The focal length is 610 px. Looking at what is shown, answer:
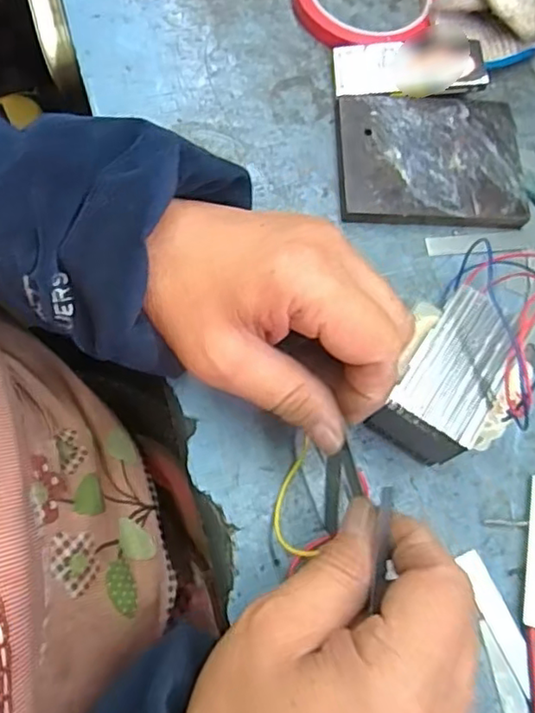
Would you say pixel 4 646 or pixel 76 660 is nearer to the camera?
pixel 4 646

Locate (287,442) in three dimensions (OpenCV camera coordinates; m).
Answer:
(0.009, 0.041, 0.315)

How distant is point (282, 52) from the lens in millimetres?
377

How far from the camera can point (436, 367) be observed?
0.276 metres

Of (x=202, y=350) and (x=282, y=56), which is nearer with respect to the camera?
(x=202, y=350)

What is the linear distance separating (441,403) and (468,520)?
80mm

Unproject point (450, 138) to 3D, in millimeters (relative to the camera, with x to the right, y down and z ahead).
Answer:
(107, -130, 359)

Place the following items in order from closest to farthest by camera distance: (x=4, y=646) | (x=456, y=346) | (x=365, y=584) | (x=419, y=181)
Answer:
(x=4, y=646) < (x=365, y=584) < (x=456, y=346) < (x=419, y=181)

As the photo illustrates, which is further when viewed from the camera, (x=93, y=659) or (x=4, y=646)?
(x=93, y=659)

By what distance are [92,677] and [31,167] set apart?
236mm

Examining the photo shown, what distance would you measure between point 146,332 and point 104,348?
19 millimetres

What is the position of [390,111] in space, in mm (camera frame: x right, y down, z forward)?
(73, -147, 359)

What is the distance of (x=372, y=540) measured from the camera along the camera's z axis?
25.0cm

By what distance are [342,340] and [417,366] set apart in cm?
5.3

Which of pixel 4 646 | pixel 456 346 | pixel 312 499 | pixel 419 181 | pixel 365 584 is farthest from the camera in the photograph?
pixel 419 181

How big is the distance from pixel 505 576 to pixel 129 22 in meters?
0.379

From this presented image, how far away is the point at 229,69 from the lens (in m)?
0.369

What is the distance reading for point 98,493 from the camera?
319 mm

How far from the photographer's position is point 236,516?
0.991 ft

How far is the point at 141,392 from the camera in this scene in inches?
21.08

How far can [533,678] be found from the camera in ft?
0.996

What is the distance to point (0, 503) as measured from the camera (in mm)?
217

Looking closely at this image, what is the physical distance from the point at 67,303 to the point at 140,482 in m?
0.135
